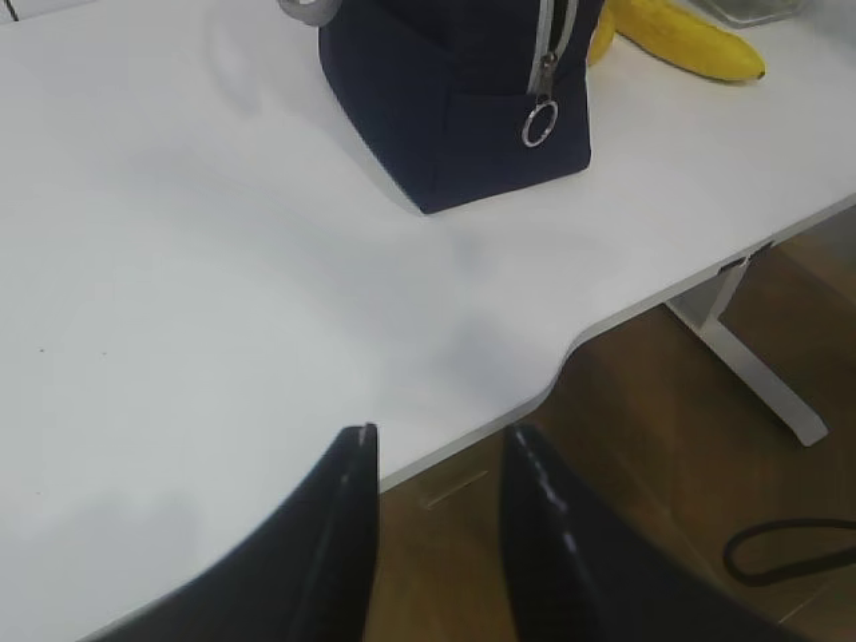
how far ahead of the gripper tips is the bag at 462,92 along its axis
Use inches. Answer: 12.0 in
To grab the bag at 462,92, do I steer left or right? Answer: right
